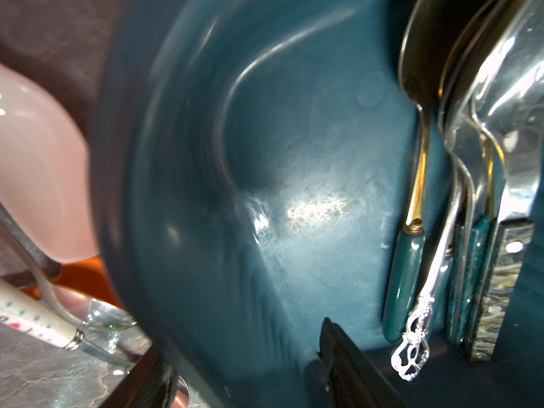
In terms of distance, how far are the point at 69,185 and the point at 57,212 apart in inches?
0.47

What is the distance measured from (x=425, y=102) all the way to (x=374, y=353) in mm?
157

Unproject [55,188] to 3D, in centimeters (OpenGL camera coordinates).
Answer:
(-7.6, 0.5, -7.6)

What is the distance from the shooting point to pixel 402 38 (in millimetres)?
88

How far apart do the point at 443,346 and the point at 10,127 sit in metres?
0.26

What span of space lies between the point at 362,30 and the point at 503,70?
0.143 ft

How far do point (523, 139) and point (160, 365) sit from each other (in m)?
0.15

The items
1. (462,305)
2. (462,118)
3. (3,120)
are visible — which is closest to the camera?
(3,120)

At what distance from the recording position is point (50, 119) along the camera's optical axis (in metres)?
0.07

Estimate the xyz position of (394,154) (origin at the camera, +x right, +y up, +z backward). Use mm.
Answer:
(54, 21, -111)

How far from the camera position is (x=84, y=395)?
15.1 cm

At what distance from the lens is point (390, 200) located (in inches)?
4.81

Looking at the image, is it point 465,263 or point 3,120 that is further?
point 465,263

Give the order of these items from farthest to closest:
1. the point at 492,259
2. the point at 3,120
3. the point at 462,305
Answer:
the point at 462,305 → the point at 492,259 → the point at 3,120

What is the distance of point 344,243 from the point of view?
0.427 ft

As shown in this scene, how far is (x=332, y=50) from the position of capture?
0.09 m

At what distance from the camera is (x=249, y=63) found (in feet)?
0.27

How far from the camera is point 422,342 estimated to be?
157 mm

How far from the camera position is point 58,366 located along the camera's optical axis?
5.29 inches

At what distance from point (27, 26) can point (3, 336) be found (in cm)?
14.6

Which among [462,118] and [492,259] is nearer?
[462,118]

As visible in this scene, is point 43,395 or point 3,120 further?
point 43,395

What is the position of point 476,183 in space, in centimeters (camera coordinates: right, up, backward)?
(8.5, 0.8, -10.8)
